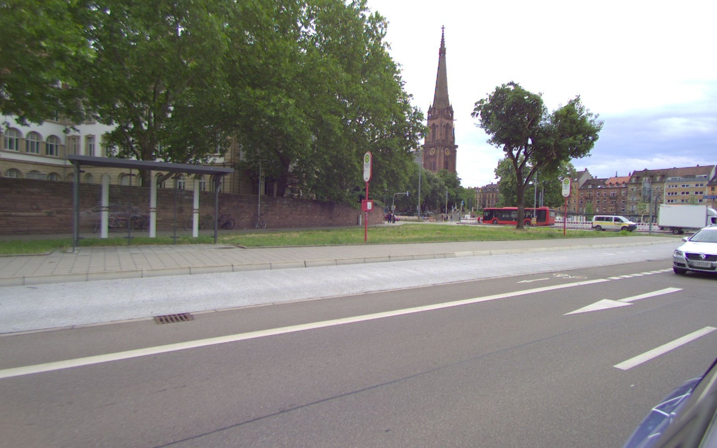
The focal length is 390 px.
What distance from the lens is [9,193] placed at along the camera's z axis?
15517 millimetres

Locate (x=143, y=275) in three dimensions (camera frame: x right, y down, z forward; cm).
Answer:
(-477, 109, 851)

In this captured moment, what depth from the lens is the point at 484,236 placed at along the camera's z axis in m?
20.0

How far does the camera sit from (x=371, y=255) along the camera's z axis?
12.3 meters

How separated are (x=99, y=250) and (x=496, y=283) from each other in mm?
10905

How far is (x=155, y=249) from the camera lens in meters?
11.8

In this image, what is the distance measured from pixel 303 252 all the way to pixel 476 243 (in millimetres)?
8889

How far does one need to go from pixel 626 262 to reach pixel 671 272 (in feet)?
8.81

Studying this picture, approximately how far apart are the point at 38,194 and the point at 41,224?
49.4 inches

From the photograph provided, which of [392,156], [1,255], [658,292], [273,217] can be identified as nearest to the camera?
[658,292]

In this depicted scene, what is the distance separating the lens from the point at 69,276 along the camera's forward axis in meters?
7.80

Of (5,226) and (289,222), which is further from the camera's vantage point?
(289,222)

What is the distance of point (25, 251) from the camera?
9.85m

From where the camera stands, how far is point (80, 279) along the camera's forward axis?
7.89 meters

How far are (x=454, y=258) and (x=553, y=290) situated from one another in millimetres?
5144

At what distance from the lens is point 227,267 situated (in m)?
9.56

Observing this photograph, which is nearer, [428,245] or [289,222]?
[428,245]

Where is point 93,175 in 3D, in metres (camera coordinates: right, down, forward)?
(-33.33, -5.89, 48.11)

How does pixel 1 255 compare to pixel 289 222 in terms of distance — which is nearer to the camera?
pixel 1 255

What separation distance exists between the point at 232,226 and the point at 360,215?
63.3ft

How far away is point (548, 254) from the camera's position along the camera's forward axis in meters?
15.9

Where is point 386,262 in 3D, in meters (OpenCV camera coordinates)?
(0.85, 1.14, 12.02)

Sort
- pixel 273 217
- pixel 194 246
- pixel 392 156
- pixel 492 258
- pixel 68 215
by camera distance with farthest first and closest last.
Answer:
pixel 392 156, pixel 273 217, pixel 68 215, pixel 492 258, pixel 194 246
